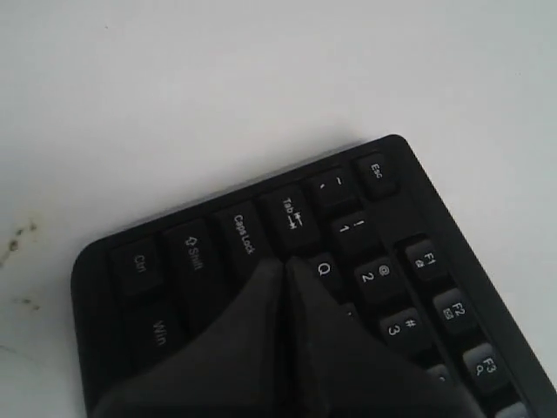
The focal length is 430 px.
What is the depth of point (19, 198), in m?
0.180
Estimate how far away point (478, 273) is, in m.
0.155
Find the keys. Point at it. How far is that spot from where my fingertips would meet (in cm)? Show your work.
Where the fingertips would meet: at (283, 312), depth ~ 12.0 cm
Keys: at (373, 279), depth ~ 15.1 cm
Forward = object depth - fingertip depth = 15.1 - 12.0 = 3.1 cm
Right of the fingertips ~ 3.2 cm
Down from the fingertips ~ -0.3 cm
Total distance = sqrt(forward**2 + right**2 + down**2) = sqrt(3.1**2 + 3.2**2 + (-0.3)**2) = 4.5 cm
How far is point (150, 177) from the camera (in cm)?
18.7
